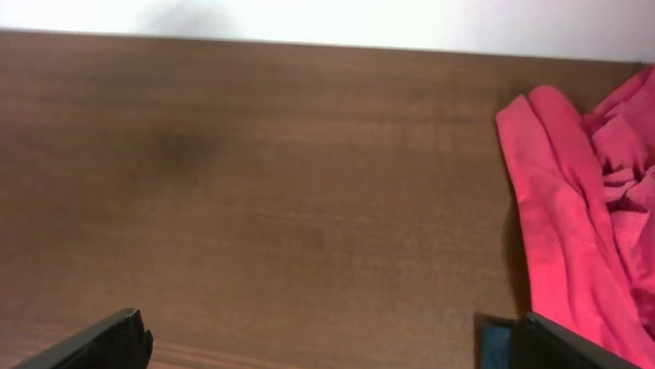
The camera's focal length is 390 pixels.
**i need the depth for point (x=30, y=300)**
16.0 in

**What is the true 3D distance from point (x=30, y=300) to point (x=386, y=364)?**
14.6 in

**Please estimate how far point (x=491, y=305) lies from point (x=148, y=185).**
15.5 in

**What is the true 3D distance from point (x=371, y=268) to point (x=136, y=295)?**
9.6 in

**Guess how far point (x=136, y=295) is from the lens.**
15.9 in

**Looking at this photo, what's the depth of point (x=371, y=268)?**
16.0 in

